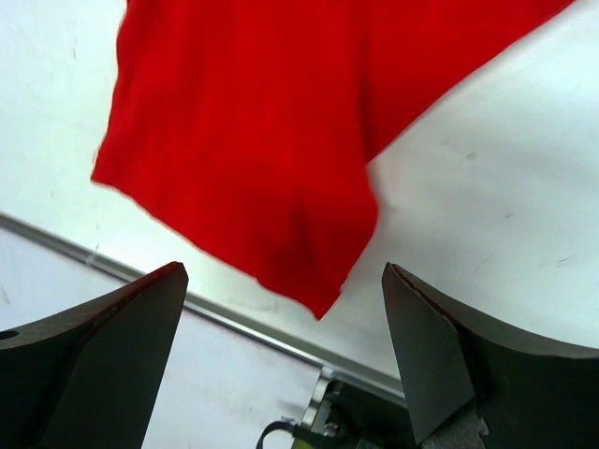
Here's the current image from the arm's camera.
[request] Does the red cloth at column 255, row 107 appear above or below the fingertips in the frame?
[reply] above
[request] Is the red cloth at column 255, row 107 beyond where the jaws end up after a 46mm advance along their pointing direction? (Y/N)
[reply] Y
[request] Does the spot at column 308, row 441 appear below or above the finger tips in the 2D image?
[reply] below
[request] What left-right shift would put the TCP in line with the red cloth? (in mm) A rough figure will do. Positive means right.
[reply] -15
